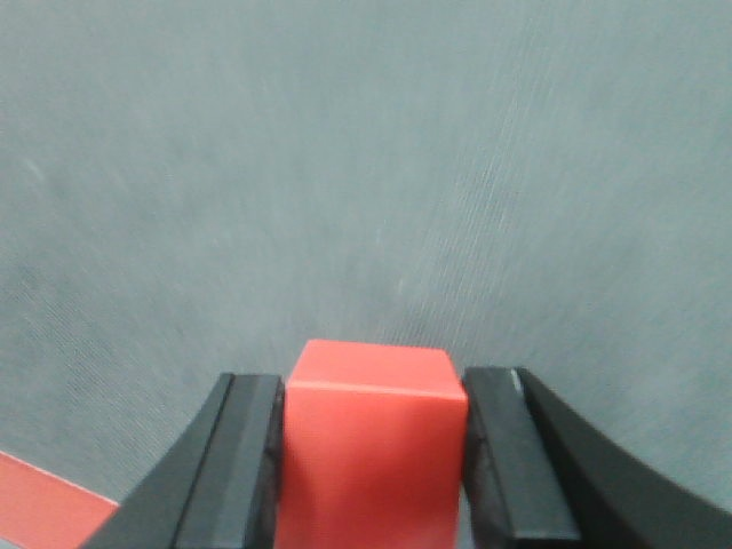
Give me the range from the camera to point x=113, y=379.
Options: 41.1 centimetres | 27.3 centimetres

27.3 centimetres

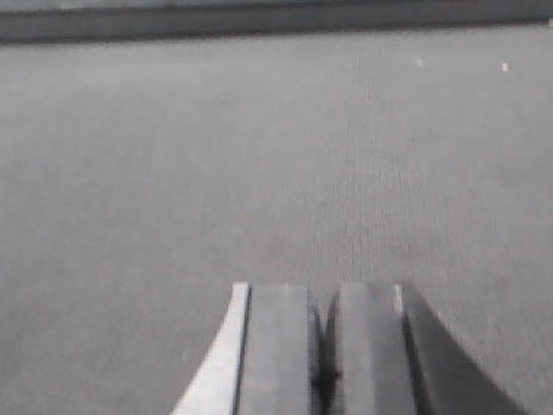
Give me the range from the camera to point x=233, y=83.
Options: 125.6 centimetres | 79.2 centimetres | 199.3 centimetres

79.2 centimetres

